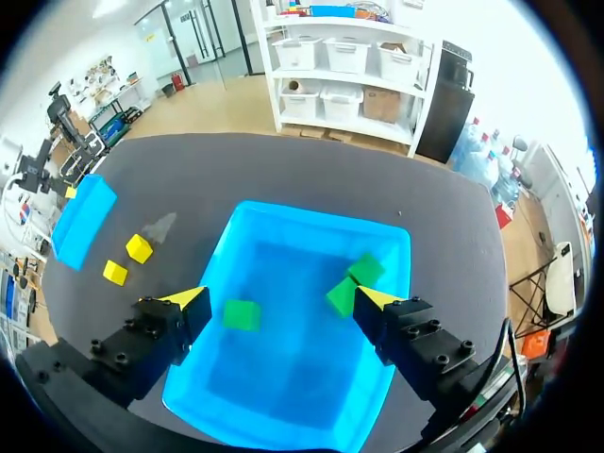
**Question:** Does the gap between the lens and pixel column 361, row 268 exceed 10 cm? Answer yes or no.
**Answer:** Yes

**Question:** checking depth order, pixel column 209, row 119 or pixel column 364, row 182 nearer the camera? Tell me briefly.
**Answer:** That's pixel column 364, row 182.

**Question:** What is the true 3D distance from pixel column 282, row 237 to pixel column 364, row 182? Give it in cm. Tell me briefly.
**Answer:** roughly 15.5 cm

**Question:** i need the depth for pixel column 174, row 251
Give it in cm. Tell me briefly.
**Answer:** Roughly 26.0 cm from the viewpoint.

